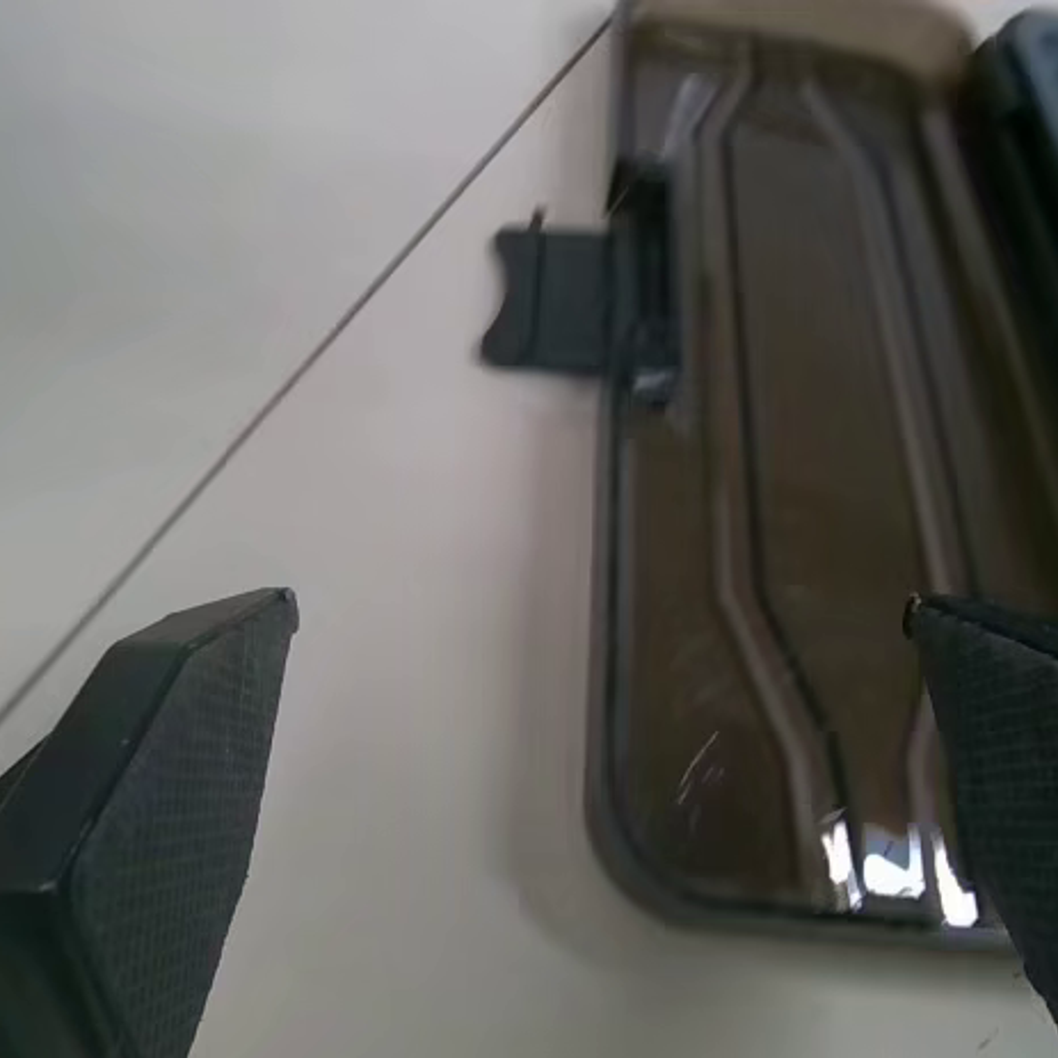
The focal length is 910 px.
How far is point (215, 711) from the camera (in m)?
0.08
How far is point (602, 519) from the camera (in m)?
0.14
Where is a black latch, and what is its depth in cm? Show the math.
Position in the image: (588, 309)
Opposite edges: (506, 285), (672, 285)
Span in the image = 672 - 506 = 166 px
Physical span ≈ 3.1 cm
Depth = focal length × physical span / span in the image = 910 × 3.1 / 166 = 17.0 cm
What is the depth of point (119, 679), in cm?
7.1
